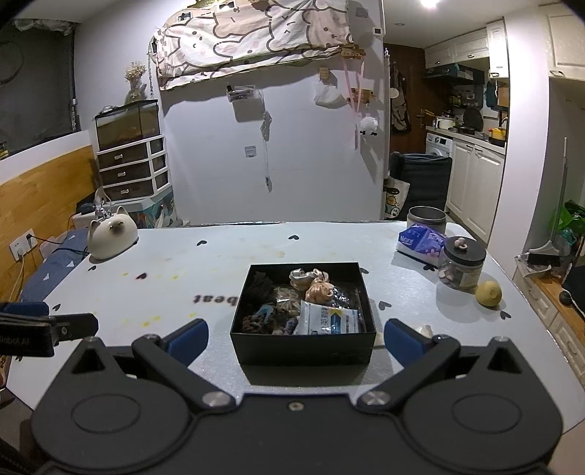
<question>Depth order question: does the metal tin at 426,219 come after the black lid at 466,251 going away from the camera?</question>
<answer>yes</answer>
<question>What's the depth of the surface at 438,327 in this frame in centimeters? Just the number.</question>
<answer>41.7</answer>
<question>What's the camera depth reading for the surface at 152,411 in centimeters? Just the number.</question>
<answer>4.6</answer>
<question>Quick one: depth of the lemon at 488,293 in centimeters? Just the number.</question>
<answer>43.2</answer>
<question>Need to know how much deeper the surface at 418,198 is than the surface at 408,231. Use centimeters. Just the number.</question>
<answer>78.1</answer>
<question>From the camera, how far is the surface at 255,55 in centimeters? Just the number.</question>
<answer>99.3</answer>
